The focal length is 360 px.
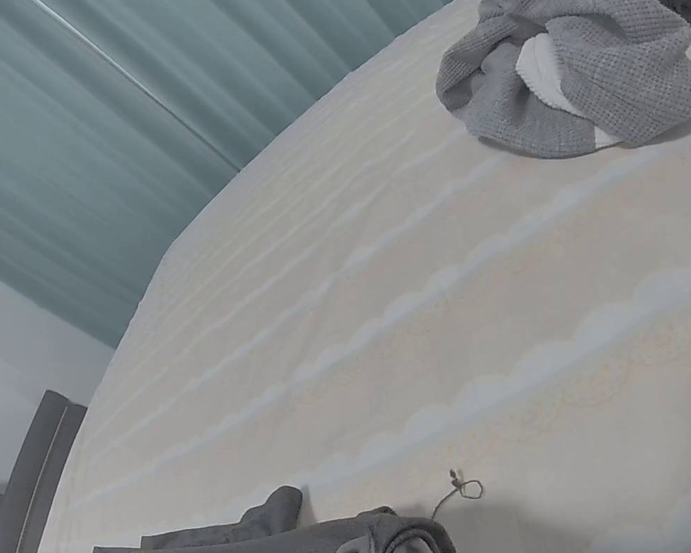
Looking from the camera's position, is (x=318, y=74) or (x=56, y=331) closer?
(x=318, y=74)

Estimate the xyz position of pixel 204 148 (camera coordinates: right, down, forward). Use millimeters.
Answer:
(-572, -531, 1450)

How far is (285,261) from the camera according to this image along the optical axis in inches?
15.13

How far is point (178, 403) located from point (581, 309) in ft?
1.265

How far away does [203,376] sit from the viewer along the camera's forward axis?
356mm

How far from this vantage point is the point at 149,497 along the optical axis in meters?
0.292

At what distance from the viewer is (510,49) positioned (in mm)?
245

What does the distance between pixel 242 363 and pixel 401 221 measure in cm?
17.9

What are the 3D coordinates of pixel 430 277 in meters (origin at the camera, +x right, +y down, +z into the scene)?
(0.049, 0.000, 0.209)

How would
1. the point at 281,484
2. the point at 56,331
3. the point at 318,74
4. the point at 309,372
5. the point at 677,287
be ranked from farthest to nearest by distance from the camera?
the point at 56,331 → the point at 318,74 → the point at 309,372 → the point at 281,484 → the point at 677,287

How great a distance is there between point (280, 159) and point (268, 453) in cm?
71.6

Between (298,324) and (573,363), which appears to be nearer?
(573,363)

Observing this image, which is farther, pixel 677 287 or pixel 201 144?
pixel 201 144

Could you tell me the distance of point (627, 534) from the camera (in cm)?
7.1

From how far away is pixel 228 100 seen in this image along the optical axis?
1331 millimetres

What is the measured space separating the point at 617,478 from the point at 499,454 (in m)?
0.044

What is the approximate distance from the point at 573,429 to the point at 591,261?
7.6cm

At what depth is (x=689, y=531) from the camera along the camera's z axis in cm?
6.0

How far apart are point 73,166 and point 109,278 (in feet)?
2.214

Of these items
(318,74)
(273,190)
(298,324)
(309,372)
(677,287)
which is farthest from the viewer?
(318,74)

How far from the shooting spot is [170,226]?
1691 millimetres

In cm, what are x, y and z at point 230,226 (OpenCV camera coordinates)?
(-22.6, -10.3, 71.8)

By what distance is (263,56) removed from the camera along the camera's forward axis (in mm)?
1234
